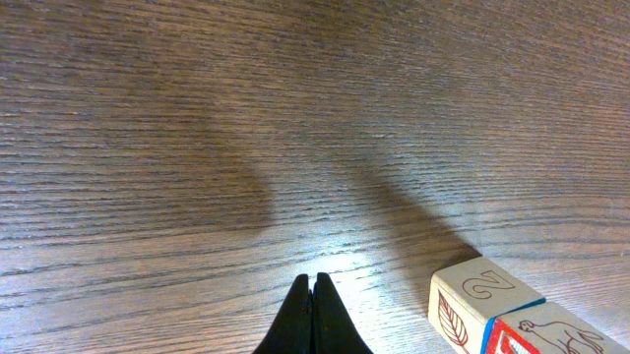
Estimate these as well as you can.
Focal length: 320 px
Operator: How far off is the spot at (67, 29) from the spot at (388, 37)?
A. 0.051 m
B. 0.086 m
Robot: B
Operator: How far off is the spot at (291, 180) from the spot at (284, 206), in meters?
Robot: 0.009 m.
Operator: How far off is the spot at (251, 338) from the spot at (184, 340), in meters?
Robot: 0.024 m.
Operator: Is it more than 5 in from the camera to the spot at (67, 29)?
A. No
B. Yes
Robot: A
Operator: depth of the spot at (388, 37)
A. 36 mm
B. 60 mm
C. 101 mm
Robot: C
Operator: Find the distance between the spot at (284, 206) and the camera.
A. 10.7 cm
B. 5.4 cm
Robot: A
